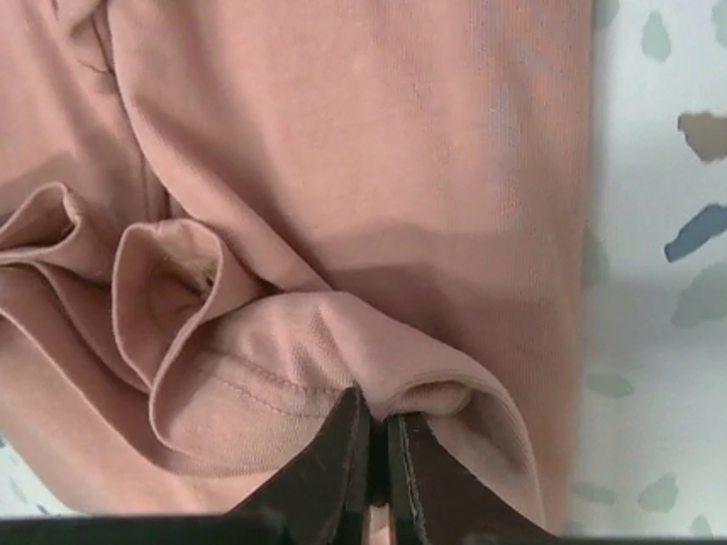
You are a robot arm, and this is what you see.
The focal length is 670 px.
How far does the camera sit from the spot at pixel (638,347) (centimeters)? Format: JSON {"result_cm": 15.2}
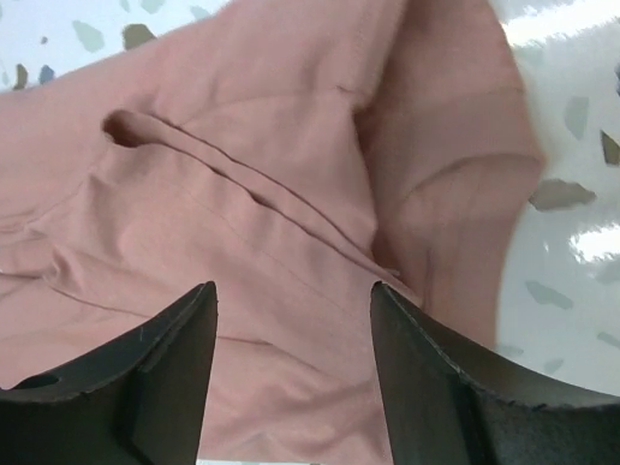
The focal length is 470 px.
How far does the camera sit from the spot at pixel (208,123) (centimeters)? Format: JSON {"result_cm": 19.8}
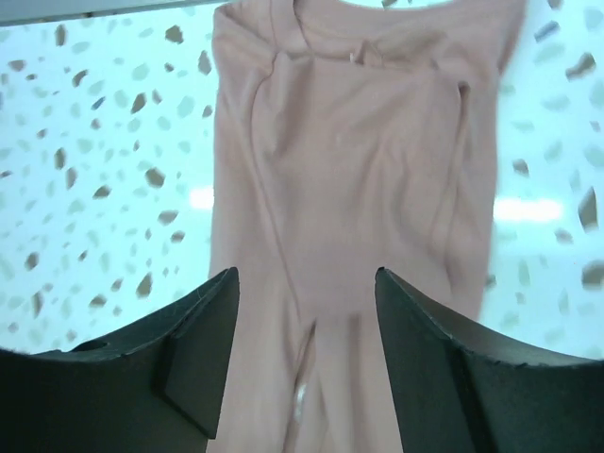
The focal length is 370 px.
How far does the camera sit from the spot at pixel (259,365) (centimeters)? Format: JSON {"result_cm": 31.4}
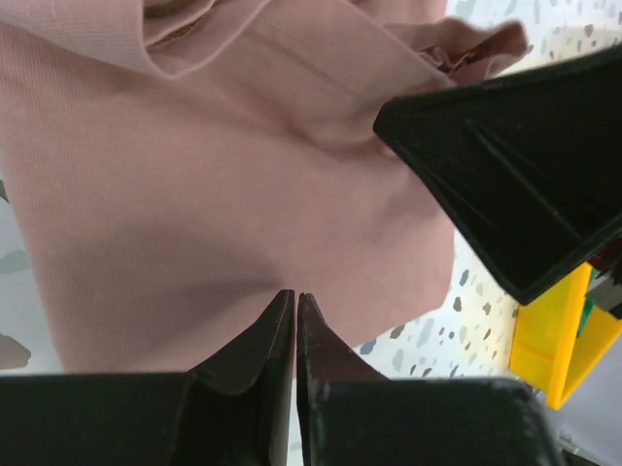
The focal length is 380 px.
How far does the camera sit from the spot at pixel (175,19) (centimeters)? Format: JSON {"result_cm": 9.7}
